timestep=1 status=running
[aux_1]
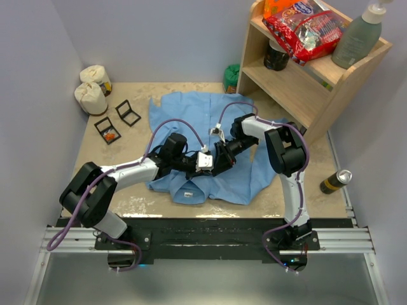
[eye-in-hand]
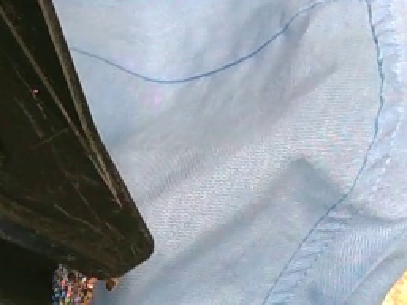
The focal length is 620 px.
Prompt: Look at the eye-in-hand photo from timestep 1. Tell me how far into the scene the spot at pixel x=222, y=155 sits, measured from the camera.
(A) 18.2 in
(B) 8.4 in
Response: B

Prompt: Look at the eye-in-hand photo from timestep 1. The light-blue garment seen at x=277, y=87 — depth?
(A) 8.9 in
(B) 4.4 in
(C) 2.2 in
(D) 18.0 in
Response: A

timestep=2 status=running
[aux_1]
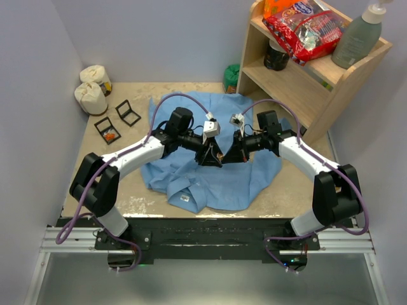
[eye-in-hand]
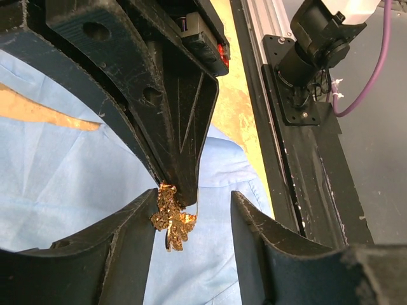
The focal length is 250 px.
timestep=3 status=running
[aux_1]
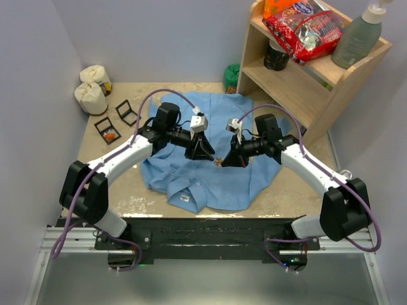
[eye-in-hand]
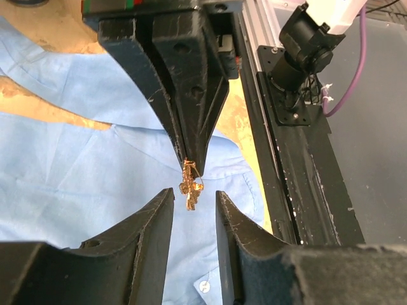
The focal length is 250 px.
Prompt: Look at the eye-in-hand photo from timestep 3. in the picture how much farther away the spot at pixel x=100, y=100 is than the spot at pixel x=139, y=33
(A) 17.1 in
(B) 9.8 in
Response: B

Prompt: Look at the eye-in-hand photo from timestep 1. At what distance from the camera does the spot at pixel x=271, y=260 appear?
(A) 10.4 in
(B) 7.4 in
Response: B

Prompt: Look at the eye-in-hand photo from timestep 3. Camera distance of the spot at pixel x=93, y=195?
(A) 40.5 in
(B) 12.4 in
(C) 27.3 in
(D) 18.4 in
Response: B

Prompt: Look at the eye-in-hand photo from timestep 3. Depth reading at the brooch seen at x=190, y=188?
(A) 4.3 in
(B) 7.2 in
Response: B

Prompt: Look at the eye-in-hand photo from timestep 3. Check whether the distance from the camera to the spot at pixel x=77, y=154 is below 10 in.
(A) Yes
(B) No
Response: B

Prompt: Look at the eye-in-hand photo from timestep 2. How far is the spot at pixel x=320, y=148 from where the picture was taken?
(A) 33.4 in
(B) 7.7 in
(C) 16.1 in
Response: C

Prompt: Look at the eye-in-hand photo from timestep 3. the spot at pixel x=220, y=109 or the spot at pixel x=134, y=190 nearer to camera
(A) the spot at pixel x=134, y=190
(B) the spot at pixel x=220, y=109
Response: B

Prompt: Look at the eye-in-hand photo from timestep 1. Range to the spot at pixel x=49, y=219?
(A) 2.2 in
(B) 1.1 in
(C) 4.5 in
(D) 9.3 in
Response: C

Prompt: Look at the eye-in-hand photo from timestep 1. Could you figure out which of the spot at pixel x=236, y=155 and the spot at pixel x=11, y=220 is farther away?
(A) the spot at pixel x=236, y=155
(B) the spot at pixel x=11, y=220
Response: A

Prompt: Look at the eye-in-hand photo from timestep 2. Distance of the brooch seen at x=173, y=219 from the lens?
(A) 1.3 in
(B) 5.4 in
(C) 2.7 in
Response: B

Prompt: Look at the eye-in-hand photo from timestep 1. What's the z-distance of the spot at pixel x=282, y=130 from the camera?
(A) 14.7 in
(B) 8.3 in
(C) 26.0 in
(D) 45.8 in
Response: B

